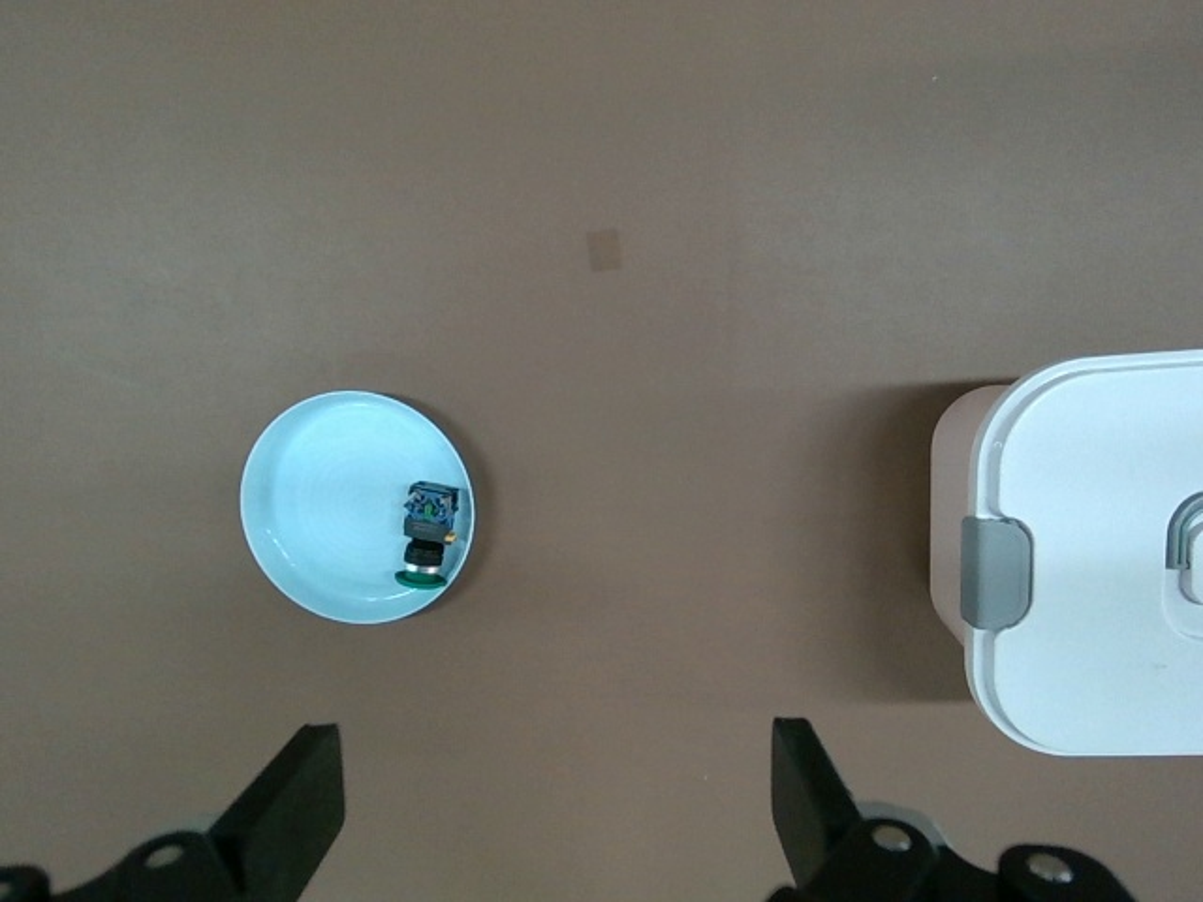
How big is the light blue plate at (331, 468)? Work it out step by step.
Actual span ≈ 18.3 cm
Edges: (357, 391), (357, 622)
Span in pixels = 622 - 391 = 231 px
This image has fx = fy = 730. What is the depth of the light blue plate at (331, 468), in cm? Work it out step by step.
Depth = focal length * actual span / span in pixels = 730 * 18.3 / 231 = 57.8 cm
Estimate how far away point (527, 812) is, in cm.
61.1
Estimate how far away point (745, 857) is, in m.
0.61
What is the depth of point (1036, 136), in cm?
51.9
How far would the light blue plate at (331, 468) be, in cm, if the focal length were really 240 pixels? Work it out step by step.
Depth = focal length * actual span / span in pixels = 240 * 18.3 / 231 = 19.0 cm
